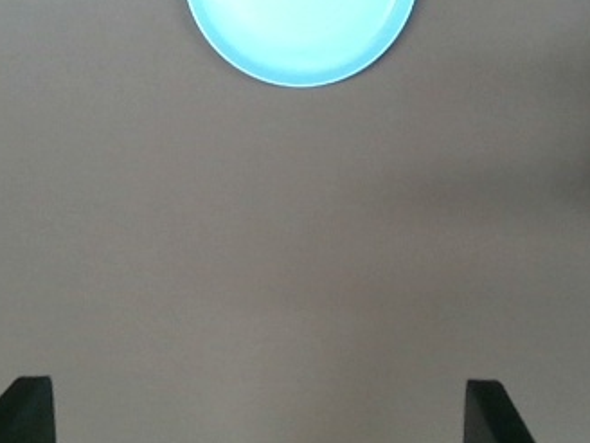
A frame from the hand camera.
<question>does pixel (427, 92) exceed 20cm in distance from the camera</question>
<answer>yes</answer>
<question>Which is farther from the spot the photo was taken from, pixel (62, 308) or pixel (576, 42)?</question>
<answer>pixel (62, 308)</answer>
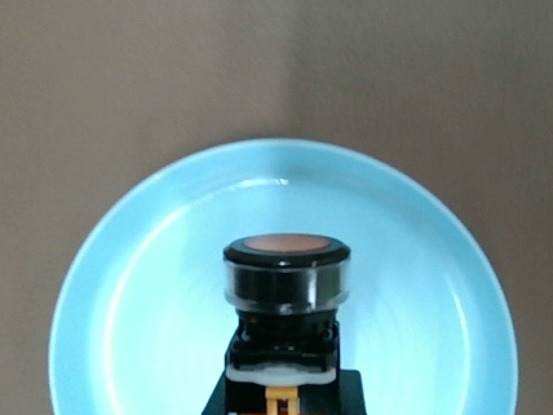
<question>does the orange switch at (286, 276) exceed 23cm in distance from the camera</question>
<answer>no</answer>
